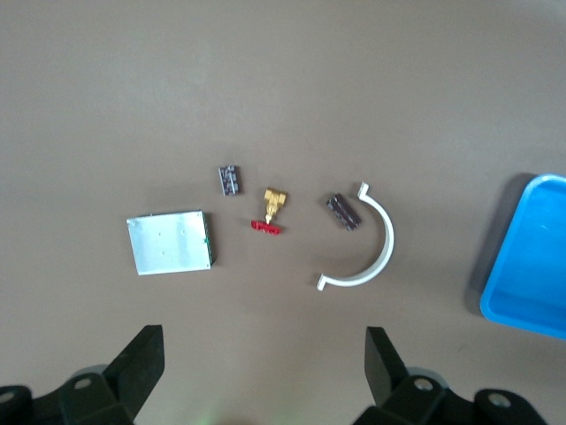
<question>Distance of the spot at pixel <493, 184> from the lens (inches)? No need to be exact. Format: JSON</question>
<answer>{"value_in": 23}</answer>
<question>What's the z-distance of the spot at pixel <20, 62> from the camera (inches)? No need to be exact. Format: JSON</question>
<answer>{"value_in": 22}</answer>
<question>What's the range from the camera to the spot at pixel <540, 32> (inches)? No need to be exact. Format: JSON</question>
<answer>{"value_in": 21}</answer>
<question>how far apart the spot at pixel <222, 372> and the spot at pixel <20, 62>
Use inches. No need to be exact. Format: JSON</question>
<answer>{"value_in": 25}</answer>
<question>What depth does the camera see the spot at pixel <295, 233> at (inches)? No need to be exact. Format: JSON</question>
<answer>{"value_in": 24}</answer>
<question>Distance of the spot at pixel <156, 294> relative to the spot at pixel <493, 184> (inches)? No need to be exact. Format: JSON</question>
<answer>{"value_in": 25}</answer>
